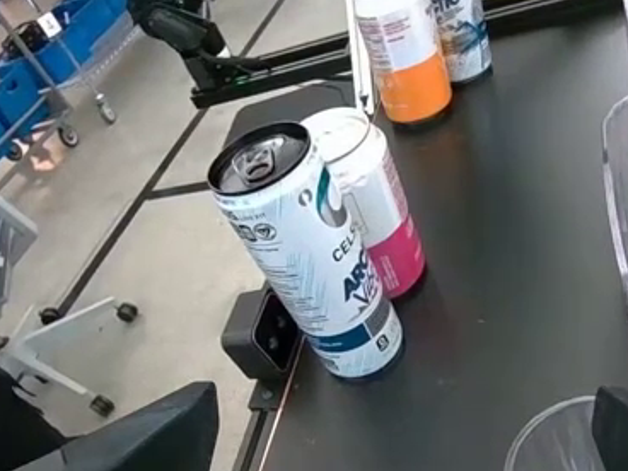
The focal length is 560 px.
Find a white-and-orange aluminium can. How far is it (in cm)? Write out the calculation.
Location: (396, 23)
Edge pixels: (371, 64), (439, 44)
Apparent span = √((439 - 371)² + (64 - 44)²) = 71 px
Actual span ≈ 6.2 cm
Depth = focal length · actual span / apparent span = 560 · 6.2 / 71 = 48.9 cm
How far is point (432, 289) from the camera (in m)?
0.39
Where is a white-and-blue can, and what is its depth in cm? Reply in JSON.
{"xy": [275, 191], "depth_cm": 25.3}
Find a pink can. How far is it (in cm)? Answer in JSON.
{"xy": [350, 142], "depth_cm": 31.1}
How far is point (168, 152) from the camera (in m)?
2.71
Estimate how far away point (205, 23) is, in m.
0.69
